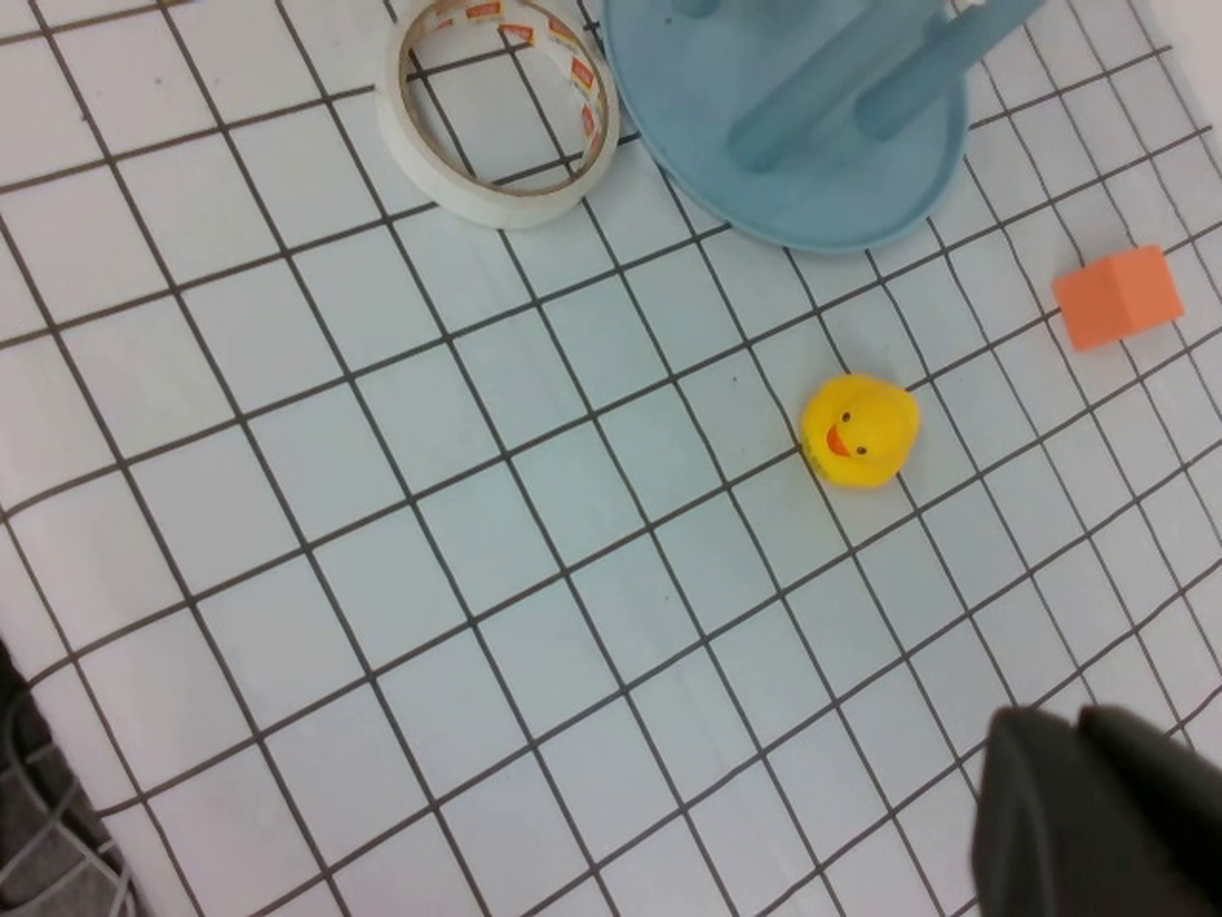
### The orange block near (x=1121, y=295) or the yellow duck near (x=863, y=421): which one is nearer the camera?
the yellow duck

### What does the yellow duck near (x=863, y=421) measure across?
approx. 4.3 cm

### Tell me the distance between the yellow duck near (x=863, y=421) and the orange block near (x=1121, y=295).
approx. 16.9 cm

